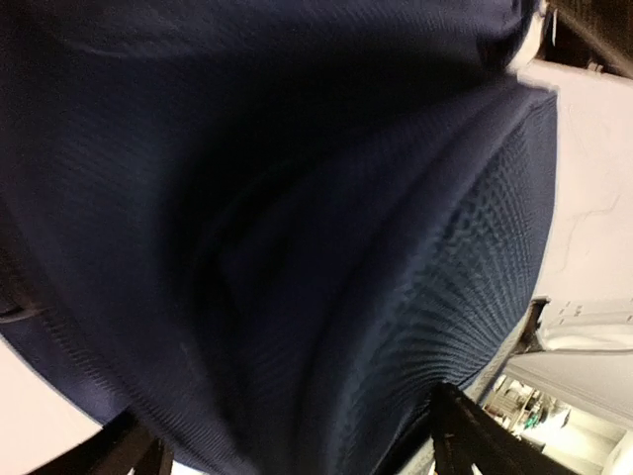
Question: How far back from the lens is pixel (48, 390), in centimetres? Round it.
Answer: 15 centimetres

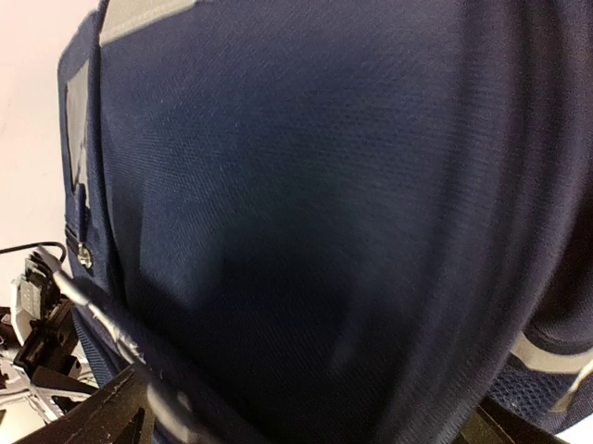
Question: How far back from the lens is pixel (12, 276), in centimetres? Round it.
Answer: 53 centimetres

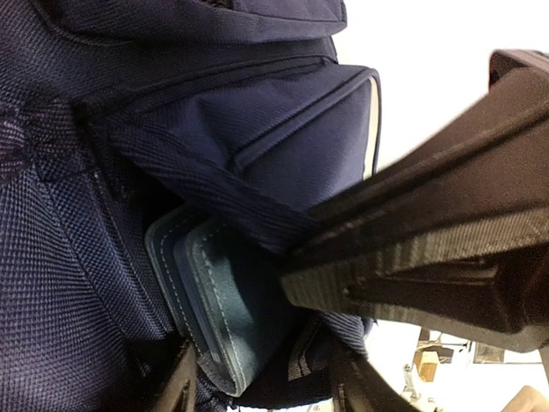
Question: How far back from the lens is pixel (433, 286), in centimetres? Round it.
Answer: 6 centimetres

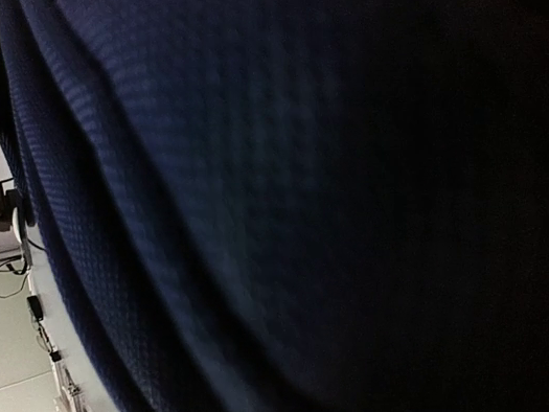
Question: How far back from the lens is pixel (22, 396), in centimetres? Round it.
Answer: 136 centimetres

